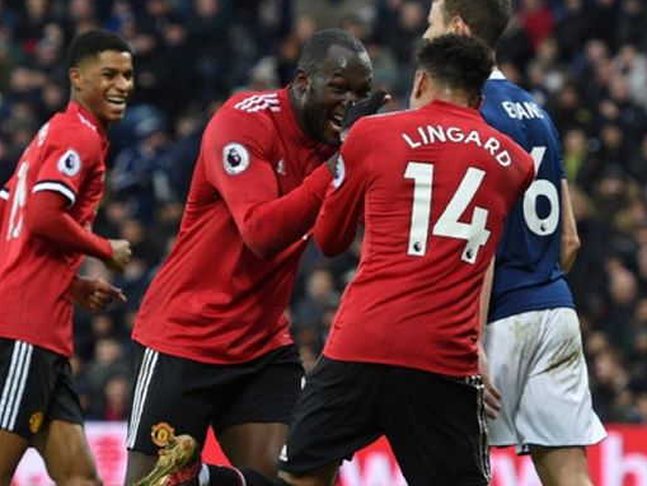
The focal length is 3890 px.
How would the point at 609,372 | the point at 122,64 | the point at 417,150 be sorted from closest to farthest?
1. the point at 417,150
2. the point at 122,64
3. the point at 609,372

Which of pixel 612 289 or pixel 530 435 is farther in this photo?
pixel 612 289

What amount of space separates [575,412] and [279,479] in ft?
4.49

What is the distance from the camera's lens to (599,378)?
31808mm

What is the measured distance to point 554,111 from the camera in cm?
3567

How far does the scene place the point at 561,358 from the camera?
1472 cm

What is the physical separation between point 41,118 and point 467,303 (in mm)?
26109

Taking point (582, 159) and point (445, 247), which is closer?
point (445, 247)

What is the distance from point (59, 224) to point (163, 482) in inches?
110

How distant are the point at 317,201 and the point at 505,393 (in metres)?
1.33

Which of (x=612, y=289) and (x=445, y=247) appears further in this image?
(x=612, y=289)

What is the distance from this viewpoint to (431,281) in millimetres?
13315

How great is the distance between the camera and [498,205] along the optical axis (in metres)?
13.4

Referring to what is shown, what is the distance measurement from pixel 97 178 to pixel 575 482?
2.89m

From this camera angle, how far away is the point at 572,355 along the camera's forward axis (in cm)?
1478

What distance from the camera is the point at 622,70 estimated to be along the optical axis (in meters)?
37.4

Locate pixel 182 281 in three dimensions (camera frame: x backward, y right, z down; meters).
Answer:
(-14.88, -0.54, 0.15)

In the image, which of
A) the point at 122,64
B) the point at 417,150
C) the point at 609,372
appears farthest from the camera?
the point at 609,372

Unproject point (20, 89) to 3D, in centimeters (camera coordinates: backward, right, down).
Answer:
(-3964, -308, -156)

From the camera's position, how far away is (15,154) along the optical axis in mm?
37798

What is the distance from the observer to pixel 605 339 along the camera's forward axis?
32.3m

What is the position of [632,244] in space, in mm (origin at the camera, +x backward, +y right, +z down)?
(-33860, 2686, 17)

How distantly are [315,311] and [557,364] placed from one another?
18075mm
